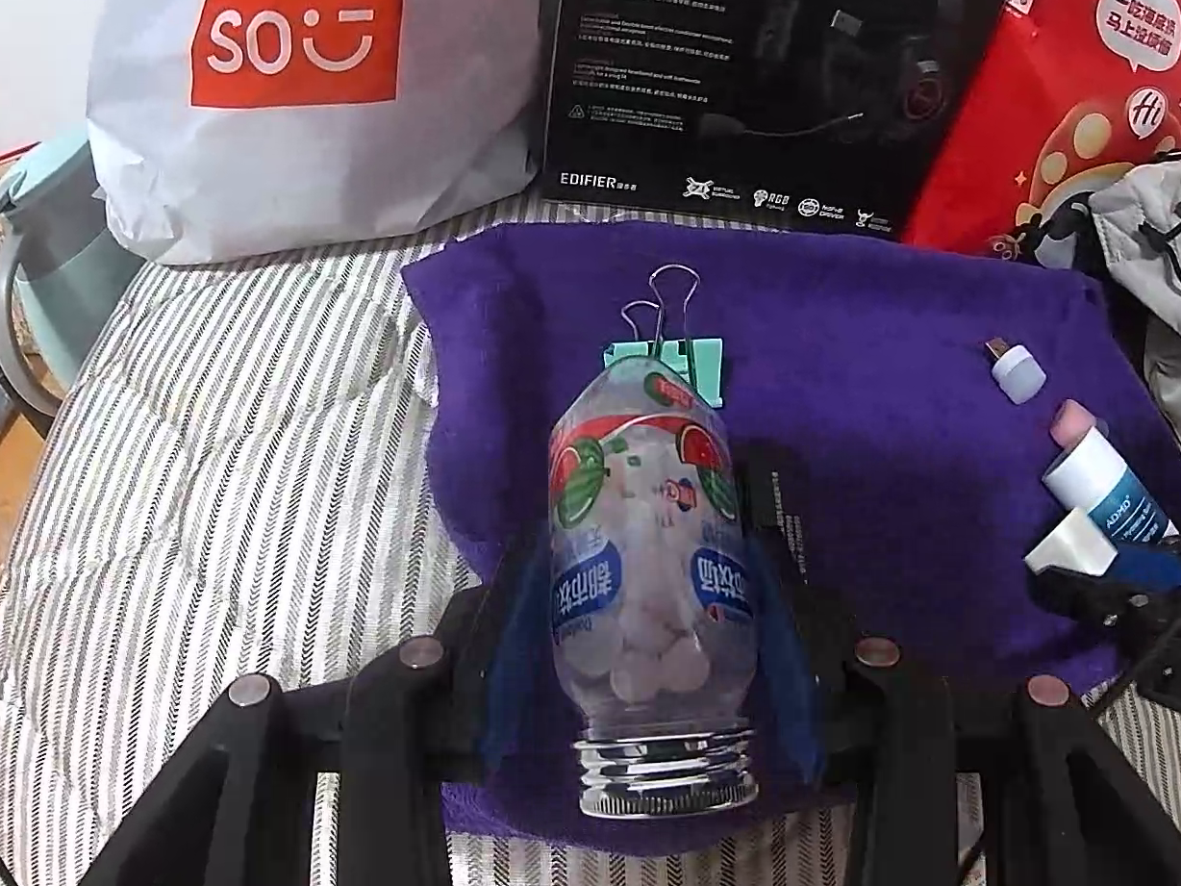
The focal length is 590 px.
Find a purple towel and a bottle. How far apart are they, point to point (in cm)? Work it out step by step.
Purple towel: at (856, 358), depth ~ 25.2 cm
Bottle: at (653, 627), depth ~ 8.2 cm
Gap across the image ~ 10.5 cm
Depth gap = 25.2 - 8.2 = 17.0 cm
Distance = sqrt(gap across the image**2 + depth gap**2) = sqrt(10.5**2 + 17.0**2) = 20.0 cm
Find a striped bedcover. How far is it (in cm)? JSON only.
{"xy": [231, 510], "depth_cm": 16.7}
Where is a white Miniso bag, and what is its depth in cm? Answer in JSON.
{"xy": [316, 58], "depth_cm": 15.8}
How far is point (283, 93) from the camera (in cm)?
16.4
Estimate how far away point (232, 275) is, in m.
0.24
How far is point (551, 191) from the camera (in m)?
0.29
